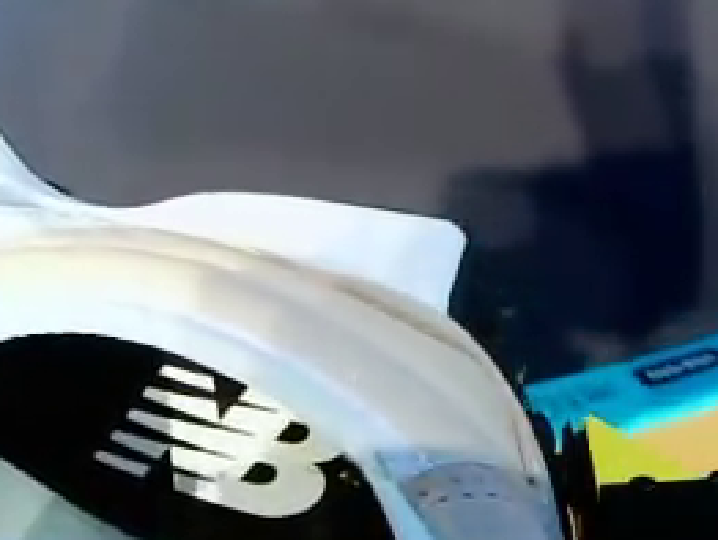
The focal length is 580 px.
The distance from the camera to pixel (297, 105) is 0.442 metres.
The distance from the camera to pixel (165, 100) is 0.478 metres.
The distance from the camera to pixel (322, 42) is 0.438 metres.
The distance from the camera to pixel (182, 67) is 0.475 metres.
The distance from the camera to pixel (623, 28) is 0.374 metres.
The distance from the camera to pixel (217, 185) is 0.459 metres.
